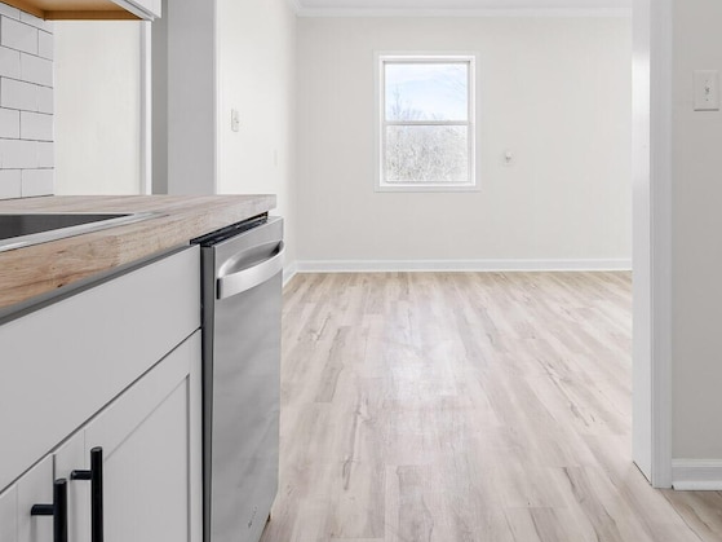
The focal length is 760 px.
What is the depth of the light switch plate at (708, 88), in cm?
236.3
